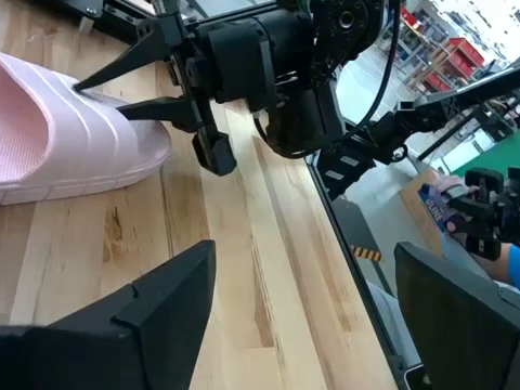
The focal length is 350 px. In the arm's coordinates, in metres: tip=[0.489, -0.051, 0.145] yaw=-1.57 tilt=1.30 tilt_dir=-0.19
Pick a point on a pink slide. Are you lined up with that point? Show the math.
Pink slide: at (34, 142)
Where the gripper would land if lowered vertically: below the image
Error right in the image ≈ -0.126 m
Error up in the image ≈ 0.131 m
Image right, in the arm's axes = (cos(yaw), sin(yaw)) = (cos(-1.57), sin(-1.57)) = (0.001, -1.000)
Image up, in the arm's axes = (-sin(yaw), cos(yaw)) = (1.000, 0.001)
Move = error right * image right + error up * image up = -0.126 * (0.001, -1.000) + 0.131 * (1.000, 0.001) = (0.131, 0.126) m
Target = tip + move = (0.489, -0.051) + (0.131, 0.126) = (0.620, 0.075) m
Distance to move = sqrt(0.131^2 + 0.126^2) = 0.182 m
Lined up (within 0.02 m)? 0.182 >= 0.02, so no
